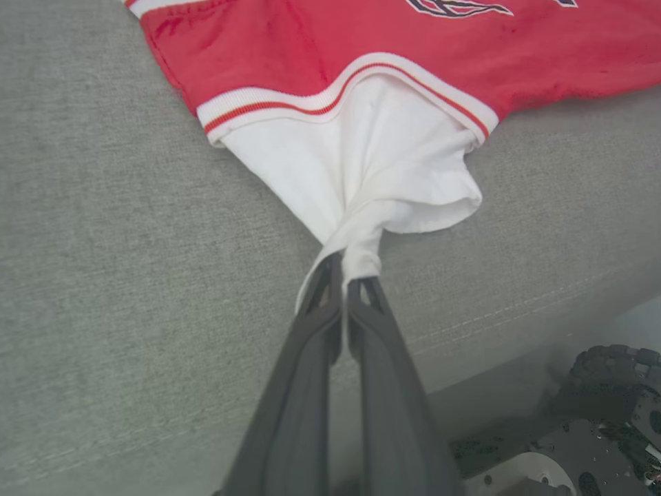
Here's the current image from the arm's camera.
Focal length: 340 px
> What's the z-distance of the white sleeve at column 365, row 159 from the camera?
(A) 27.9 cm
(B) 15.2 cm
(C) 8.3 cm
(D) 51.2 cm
(B) 15.2 cm
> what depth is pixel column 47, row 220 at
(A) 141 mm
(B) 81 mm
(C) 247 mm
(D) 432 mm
(A) 141 mm
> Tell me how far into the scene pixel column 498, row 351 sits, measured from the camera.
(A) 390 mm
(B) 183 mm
(B) 183 mm
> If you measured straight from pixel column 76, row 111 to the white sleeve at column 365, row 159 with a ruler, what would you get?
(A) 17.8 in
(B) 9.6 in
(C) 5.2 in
(C) 5.2 in
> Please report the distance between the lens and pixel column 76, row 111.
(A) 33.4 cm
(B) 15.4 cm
(B) 15.4 cm
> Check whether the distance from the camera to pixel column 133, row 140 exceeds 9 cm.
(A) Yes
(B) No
(A) Yes
